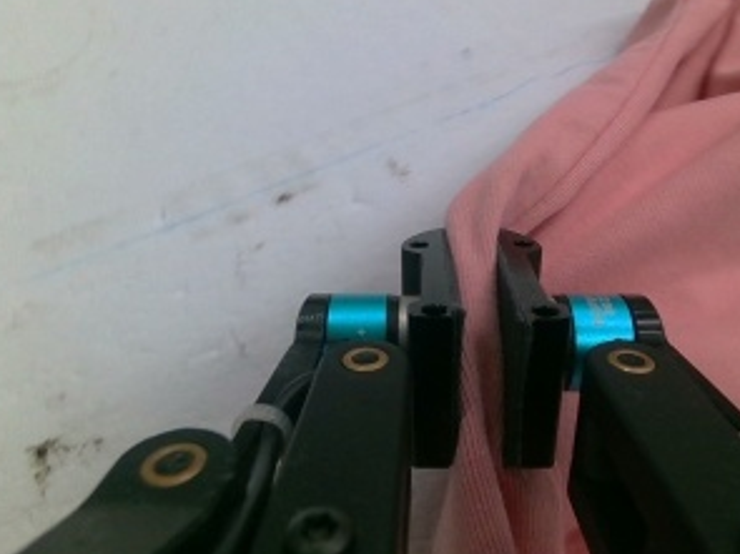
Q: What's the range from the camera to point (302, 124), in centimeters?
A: 15.7 cm
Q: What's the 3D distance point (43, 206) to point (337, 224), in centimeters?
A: 7.1 cm
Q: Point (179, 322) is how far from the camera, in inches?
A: 5.0 in
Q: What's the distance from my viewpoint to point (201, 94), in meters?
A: 0.160 m
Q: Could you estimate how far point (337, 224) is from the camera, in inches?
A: 5.6 in
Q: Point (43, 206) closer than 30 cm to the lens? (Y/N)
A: Y
